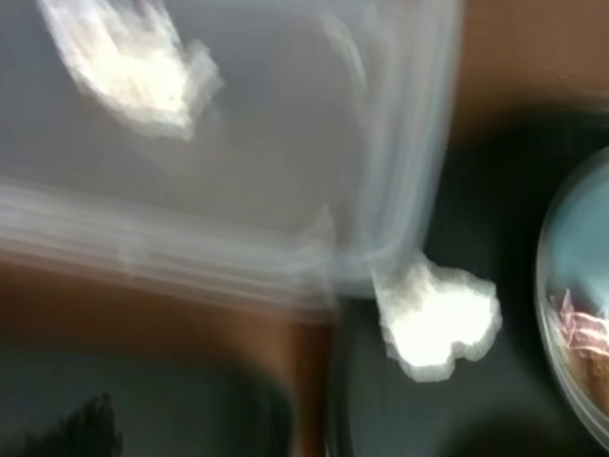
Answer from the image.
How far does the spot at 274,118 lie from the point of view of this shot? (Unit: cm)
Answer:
30.4cm
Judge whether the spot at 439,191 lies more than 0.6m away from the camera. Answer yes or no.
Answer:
no
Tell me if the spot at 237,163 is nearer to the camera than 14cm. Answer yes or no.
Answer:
no
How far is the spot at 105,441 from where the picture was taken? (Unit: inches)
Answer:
3.8in
